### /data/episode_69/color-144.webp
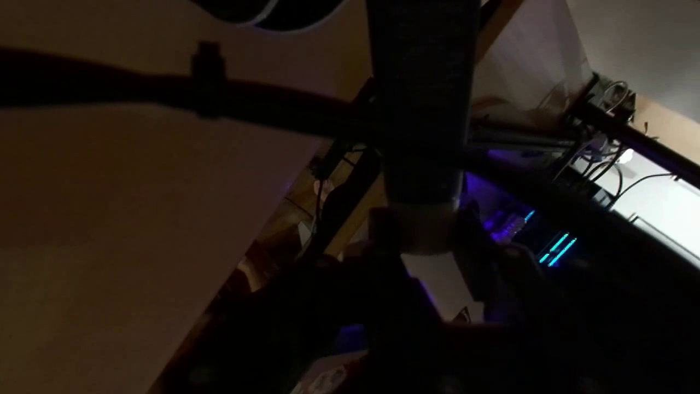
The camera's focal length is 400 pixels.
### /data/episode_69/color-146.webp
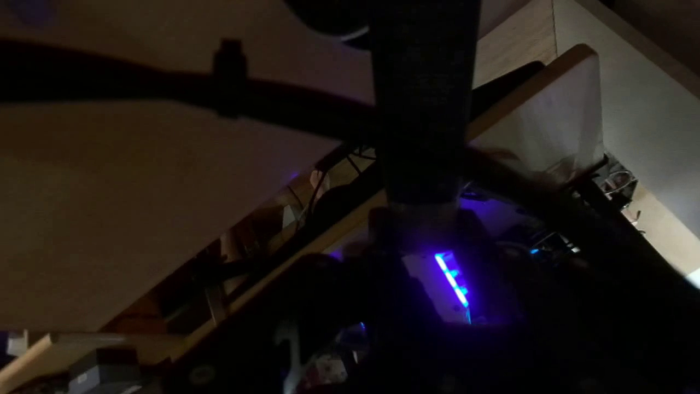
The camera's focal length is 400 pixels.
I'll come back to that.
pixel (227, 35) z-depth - 28.3cm
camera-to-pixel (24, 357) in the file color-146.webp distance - 128.6cm
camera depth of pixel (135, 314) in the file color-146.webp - 162.6cm
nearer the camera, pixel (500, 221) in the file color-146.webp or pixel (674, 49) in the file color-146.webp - pixel (500, 221) in the file color-146.webp
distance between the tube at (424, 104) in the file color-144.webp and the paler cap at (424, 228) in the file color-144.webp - 4.8cm
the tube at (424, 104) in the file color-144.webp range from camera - 12.0cm
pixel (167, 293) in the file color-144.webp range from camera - 41.8cm
